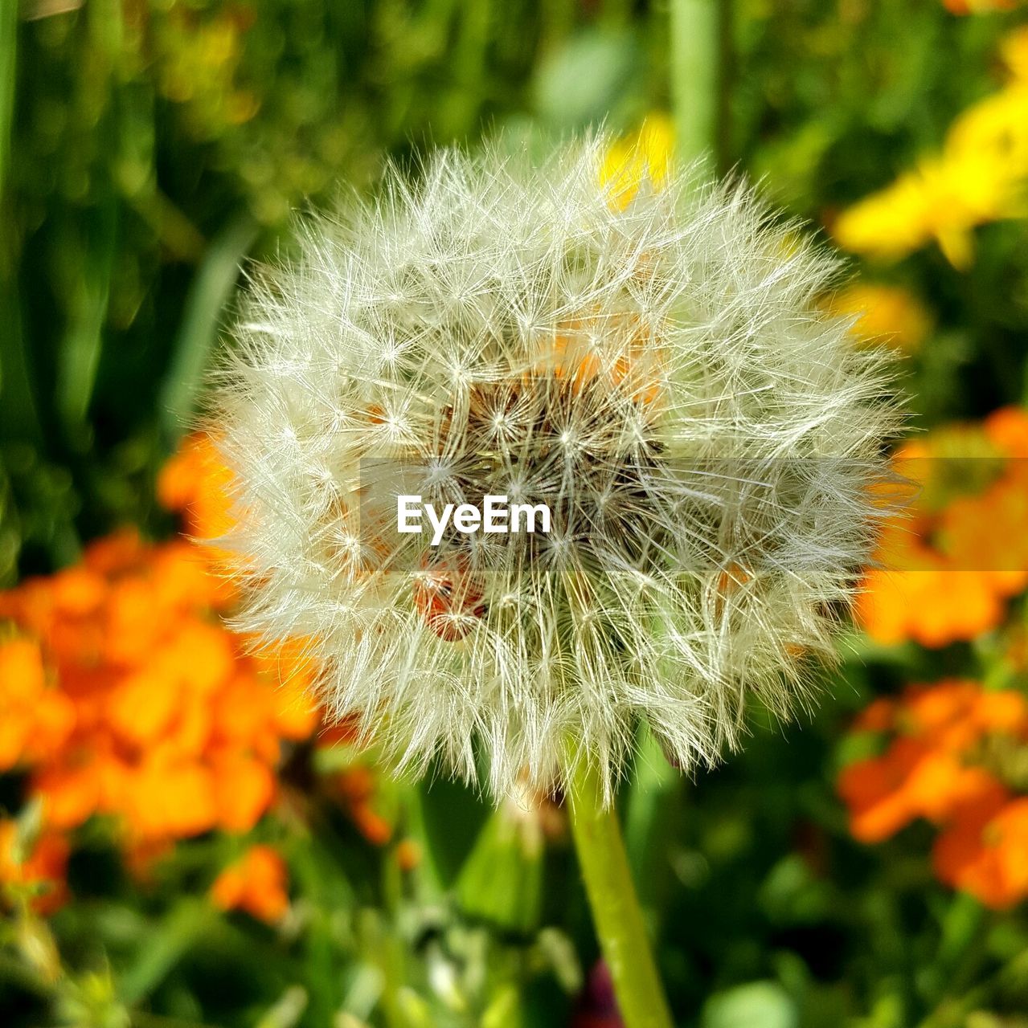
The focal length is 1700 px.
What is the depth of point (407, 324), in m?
0.114
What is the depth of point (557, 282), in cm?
11.4
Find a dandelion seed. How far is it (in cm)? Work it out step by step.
Pixel: (577, 426)
Edges: (212, 410), (876, 513)
Apparent size = √((876 − 212)² + (513 − 410)²) = 672 px
True size ≈ 4.4 cm
Depth = focal length × true size / apparent size = 1700 × 4.4 / 672 = 11.1 cm
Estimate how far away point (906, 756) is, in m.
0.148
